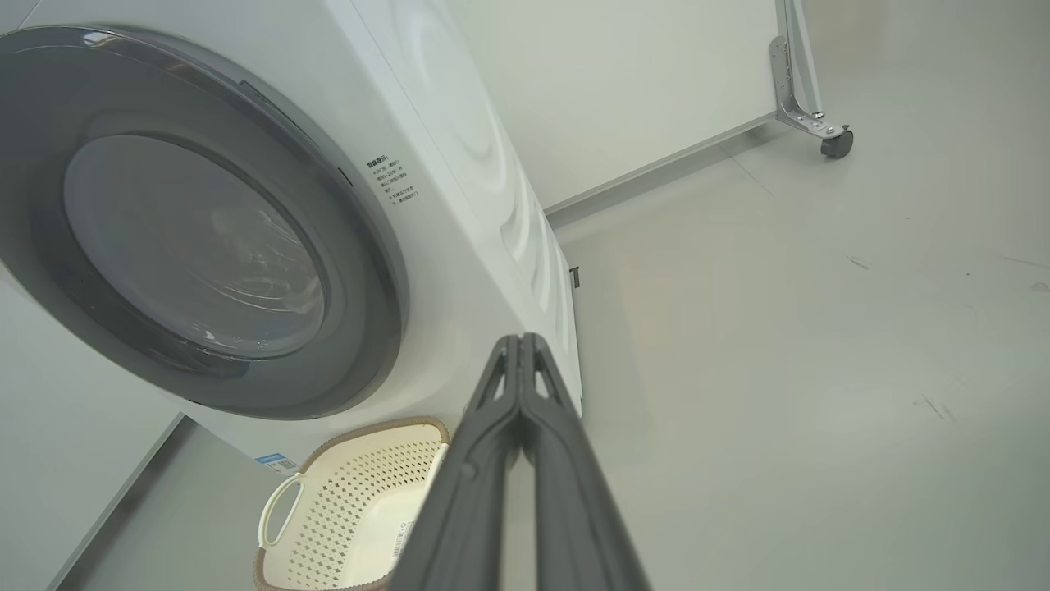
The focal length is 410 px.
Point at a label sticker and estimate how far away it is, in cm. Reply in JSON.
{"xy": [388, 171], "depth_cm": 37.8}
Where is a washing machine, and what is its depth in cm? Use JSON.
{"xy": [275, 231], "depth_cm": 44.4}
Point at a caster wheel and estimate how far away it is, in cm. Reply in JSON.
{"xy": [837, 146], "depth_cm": 81.8}
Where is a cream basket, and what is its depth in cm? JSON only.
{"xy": [362, 478], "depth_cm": 66.6}
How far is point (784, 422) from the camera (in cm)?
49.7
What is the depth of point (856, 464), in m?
0.43
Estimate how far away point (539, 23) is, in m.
0.83
